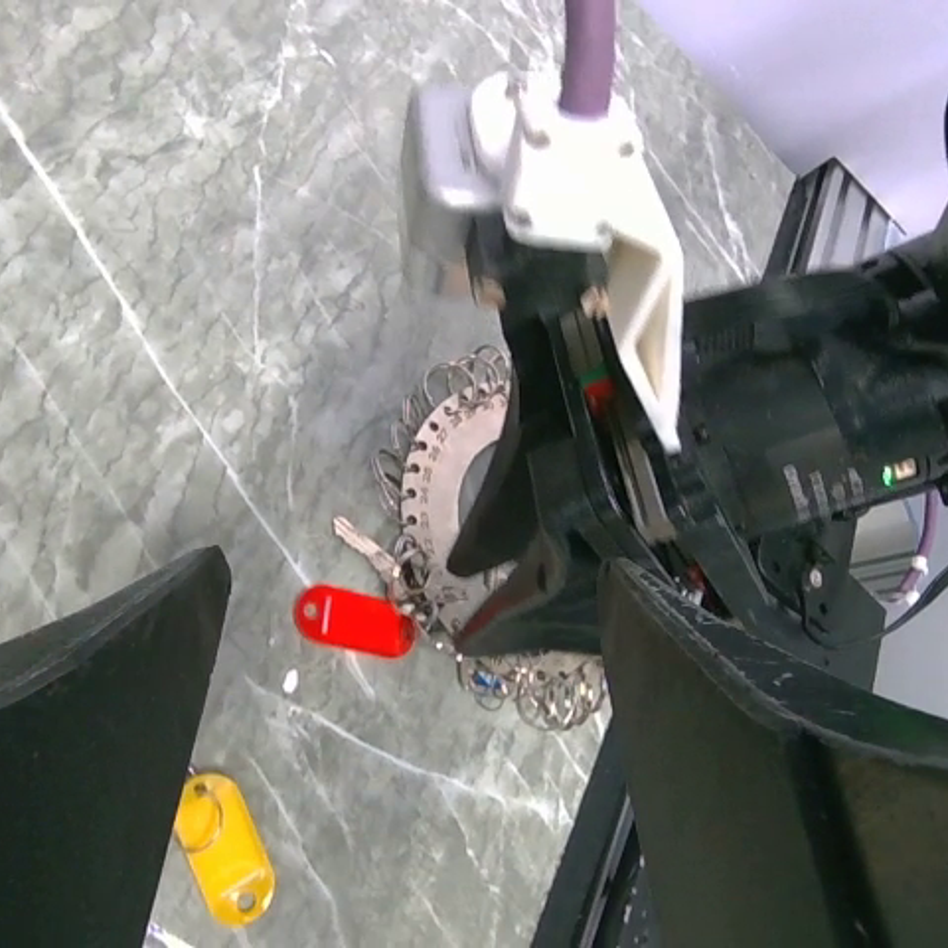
**Should someone who says the yellow key near <216, 830> appears left of the gripper in the wrist camera view be corrected? Format: JSON**
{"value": "no"}

**From the camera's own point of view, is the yellow key near <216, 830> toward its left or right? Format: JSON**
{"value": "left"}

